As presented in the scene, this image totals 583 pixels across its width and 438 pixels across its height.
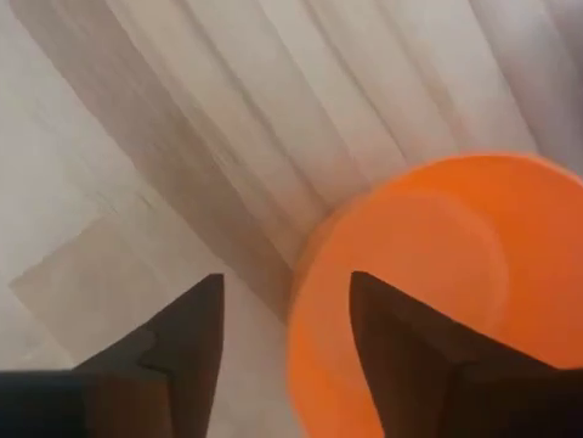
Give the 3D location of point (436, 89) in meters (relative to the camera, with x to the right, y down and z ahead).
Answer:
(0.058, -0.052, 0.166)

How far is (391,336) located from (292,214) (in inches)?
3.29

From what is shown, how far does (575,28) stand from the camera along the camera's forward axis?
0.175 meters

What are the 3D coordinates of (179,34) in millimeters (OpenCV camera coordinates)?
(-41, -67, 141)

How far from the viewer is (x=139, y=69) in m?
0.139

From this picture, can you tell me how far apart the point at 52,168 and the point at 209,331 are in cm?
10.1

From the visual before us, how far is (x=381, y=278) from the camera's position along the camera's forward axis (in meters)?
0.168

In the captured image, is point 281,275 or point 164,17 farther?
point 281,275

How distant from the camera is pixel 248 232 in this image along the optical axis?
157 millimetres

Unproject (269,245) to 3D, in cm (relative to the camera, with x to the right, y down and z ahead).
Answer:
(-1.0, 1.1, 16.0)

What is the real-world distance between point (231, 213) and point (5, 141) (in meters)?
0.086

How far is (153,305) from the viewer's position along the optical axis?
15.3cm

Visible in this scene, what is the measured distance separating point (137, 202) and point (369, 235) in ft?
0.304

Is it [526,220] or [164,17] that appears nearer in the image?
[164,17]

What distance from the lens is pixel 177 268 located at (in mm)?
153

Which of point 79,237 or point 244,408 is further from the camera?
point 244,408

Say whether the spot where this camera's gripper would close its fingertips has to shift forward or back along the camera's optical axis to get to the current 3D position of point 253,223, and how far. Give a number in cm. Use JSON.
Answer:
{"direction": "forward", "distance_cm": 4.7}

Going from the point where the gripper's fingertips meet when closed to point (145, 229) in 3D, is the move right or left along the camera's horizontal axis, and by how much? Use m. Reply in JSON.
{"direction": "left", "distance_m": 0.057}

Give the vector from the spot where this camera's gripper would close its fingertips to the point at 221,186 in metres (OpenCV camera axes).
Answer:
(-0.027, -0.032, 0.043)

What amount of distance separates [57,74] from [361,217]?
0.127 metres

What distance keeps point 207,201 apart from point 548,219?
0.129 m

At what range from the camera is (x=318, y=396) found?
15.4 centimetres

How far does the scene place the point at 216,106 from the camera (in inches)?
5.80

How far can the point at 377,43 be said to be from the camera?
157 mm

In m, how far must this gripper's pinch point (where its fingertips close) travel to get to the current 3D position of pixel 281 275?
0.054
